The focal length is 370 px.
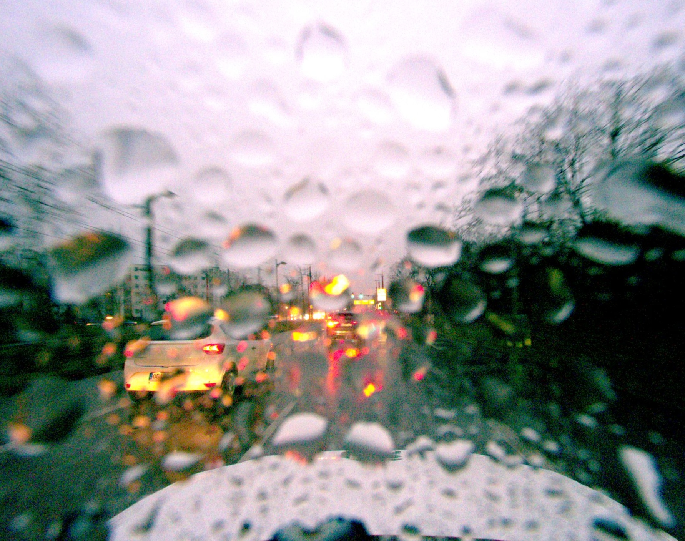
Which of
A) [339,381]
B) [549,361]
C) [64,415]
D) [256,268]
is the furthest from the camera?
[256,268]

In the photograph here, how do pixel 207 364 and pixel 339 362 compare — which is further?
pixel 339 362

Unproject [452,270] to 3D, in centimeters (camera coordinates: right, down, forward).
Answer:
(1148, 6, 3785)

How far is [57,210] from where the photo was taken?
33.8 ft

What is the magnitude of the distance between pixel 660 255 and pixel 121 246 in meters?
34.9

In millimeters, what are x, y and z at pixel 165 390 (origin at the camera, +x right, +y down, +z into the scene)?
(-2570, 1749, 5495)

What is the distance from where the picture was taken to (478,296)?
3439cm

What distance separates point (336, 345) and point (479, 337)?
740 centimetres

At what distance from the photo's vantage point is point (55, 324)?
43.5 m

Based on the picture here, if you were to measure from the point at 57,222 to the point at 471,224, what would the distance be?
56.5 feet

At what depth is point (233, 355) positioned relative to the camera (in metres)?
6.86

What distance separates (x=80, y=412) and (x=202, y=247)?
1611 cm

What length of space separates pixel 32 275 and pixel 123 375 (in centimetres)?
650

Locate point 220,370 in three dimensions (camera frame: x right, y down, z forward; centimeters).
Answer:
(-197, 162, 609)

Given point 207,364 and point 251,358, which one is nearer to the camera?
point 207,364

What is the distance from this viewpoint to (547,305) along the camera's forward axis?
2153cm

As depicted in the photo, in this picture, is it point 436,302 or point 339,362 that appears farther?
point 436,302

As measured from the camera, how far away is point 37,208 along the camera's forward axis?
403 inches

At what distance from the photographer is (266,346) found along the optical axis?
8.77 m

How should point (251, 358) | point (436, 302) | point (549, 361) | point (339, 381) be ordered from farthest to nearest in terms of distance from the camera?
point (436, 302) > point (339, 381) > point (549, 361) > point (251, 358)

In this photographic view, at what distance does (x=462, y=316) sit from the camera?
1214 inches

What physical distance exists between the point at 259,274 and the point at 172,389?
24.8 m

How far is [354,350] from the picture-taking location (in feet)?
54.8
